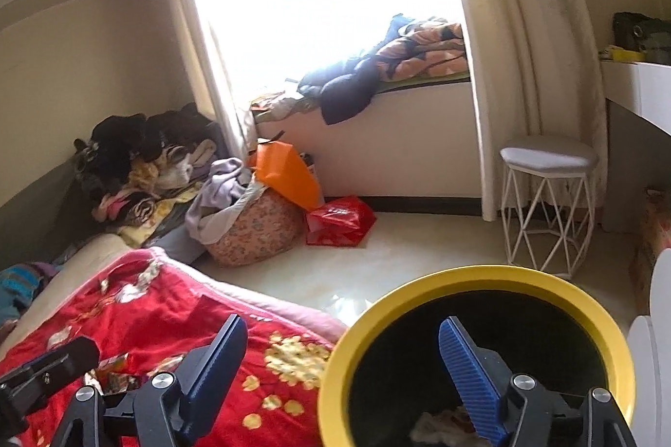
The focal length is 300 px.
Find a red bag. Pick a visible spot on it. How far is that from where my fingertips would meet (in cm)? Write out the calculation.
Where the fingertips would meet: pixel (346, 326), depth ≈ 12.9 cm
Red bag: pixel (344, 221), depth ≈ 144.1 cm
Ahead = object depth - fingertip depth = 144.1 - 12.9 = 131.2 cm
Right of the fingertips ≈ 0.0 cm
Down from the fingertips ≈ -14.4 cm
Straight-line distance = sqrt(ahead^2 + right^2 + down^2) = sqrt(131.2^2 + 0.0^2 + (-14.4)^2) = 132.0 cm
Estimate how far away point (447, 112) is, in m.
1.13
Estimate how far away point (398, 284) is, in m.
1.11
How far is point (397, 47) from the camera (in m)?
1.09
